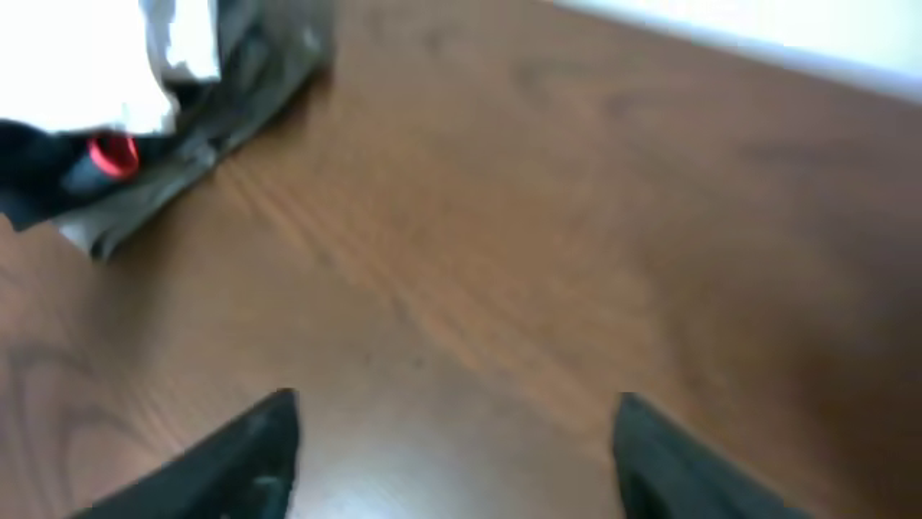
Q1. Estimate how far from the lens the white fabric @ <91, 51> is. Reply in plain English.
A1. The white fabric @ <91, 51> is at a depth of 32.4 cm.

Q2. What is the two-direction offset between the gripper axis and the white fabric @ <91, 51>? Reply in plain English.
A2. For the TCP to aim directly at the white fabric @ <91, 51>, the required in-plane correction is 25.7 cm left and 6.8 cm up.

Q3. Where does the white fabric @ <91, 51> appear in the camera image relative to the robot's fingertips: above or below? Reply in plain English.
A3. The white fabric @ <91, 51> appears above the robot's fingertips in the camera image.

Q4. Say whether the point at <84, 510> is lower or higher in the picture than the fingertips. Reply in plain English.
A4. The point at <84, 510> is lower in the picture.

